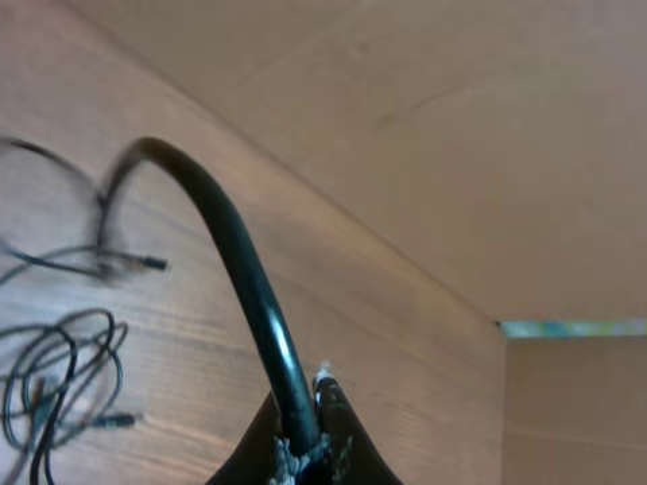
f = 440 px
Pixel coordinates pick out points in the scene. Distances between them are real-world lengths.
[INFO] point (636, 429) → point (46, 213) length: 100 cm
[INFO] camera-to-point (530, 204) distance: 61 cm
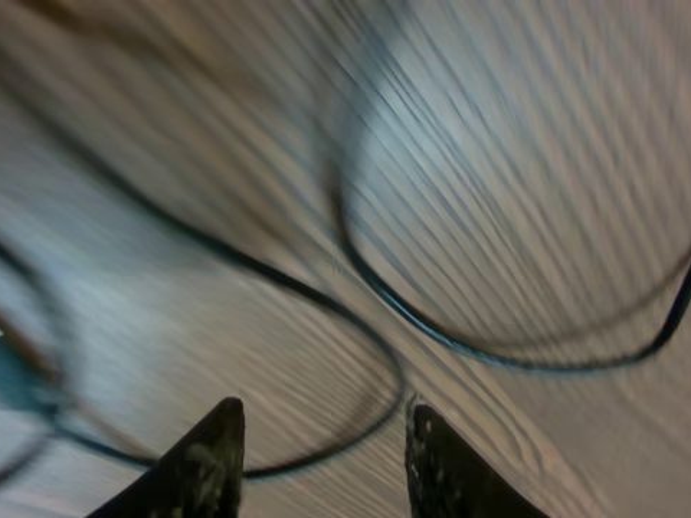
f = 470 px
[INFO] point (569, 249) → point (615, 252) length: 2 cm
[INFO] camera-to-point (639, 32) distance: 14 cm
